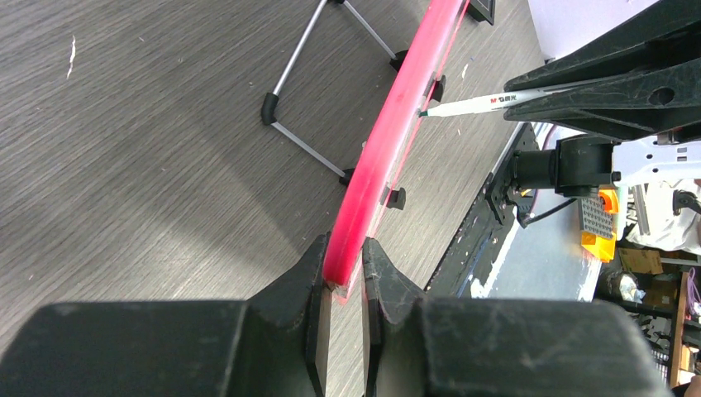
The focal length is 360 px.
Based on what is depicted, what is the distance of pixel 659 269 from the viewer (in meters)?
3.904

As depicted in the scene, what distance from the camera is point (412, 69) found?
12.0cm

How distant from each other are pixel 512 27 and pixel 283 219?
544 mm

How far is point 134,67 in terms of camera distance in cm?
22.8

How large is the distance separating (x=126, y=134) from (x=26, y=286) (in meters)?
0.101

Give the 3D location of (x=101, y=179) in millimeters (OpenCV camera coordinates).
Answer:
(-153, -13, 217)

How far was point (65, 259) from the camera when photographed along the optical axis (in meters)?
0.205

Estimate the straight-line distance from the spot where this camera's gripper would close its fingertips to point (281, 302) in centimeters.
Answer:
7.2

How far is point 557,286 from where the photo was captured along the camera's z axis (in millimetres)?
745

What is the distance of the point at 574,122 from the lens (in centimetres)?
22.4

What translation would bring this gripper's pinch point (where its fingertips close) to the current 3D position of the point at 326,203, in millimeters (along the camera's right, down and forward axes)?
(-20, -15, 186)

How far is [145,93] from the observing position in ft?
0.764

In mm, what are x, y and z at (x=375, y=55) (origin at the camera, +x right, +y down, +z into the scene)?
(27, -155, 378)

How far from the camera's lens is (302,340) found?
2.47 inches

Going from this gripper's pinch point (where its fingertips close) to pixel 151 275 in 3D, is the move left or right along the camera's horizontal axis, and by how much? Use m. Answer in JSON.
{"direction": "left", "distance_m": 0.129}

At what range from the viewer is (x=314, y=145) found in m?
0.324

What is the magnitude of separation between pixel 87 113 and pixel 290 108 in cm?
14.5

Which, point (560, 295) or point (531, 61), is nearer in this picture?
point (531, 61)

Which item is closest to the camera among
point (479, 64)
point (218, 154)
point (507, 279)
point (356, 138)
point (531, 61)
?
point (218, 154)

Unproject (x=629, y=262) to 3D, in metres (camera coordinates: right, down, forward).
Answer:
(3.197, 0.705, 4.042)

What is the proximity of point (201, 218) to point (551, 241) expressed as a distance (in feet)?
2.280

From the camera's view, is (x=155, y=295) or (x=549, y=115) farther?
(x=155, y=295)

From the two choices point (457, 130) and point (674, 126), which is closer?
point (674, 126)

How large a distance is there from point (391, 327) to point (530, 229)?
2.256 ft

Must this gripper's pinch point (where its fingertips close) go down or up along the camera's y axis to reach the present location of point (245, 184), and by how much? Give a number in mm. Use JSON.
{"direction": "up", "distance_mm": 31}

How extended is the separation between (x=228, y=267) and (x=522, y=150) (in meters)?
0.528

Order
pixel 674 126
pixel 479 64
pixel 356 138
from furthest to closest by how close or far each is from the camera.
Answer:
pixel 479 64 → pixel 356 138 → pixel 674 126
